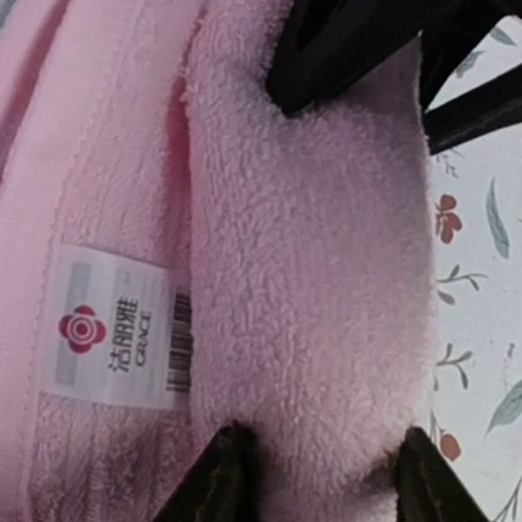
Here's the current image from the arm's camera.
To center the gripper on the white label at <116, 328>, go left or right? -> left
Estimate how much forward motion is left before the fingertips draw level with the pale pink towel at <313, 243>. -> 1.1 inches
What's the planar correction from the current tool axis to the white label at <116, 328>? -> left: 1.7 inches; up: 0.8 inches
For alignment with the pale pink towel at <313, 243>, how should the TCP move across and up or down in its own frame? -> left: 0.1 inches; up: 1.3 inches
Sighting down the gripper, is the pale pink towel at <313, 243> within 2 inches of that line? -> yes
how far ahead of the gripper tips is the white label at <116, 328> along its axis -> 0.5 inches
